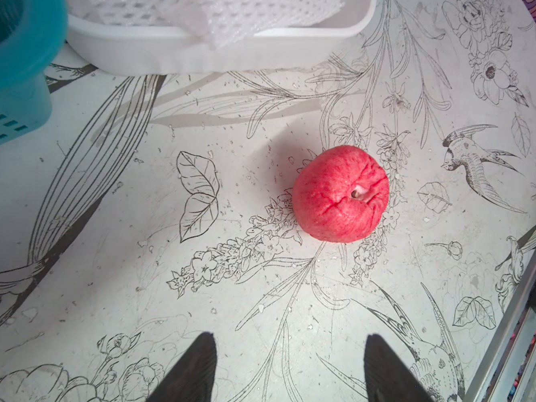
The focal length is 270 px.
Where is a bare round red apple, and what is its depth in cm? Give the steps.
Location: (341, 185)
Opposite edges: (302, 170), (379, 221)
Size in the image = sqrt((379 - 302)^2 + (221 - 170)^2) = 92 px
Actual size: about 6.6 cm
Distance = focal length * actual size / size in the image = 270 * 6.6 / 92 = 19.4 cm
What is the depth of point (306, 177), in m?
0.20
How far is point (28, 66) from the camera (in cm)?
9.9
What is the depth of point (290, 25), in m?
0.18
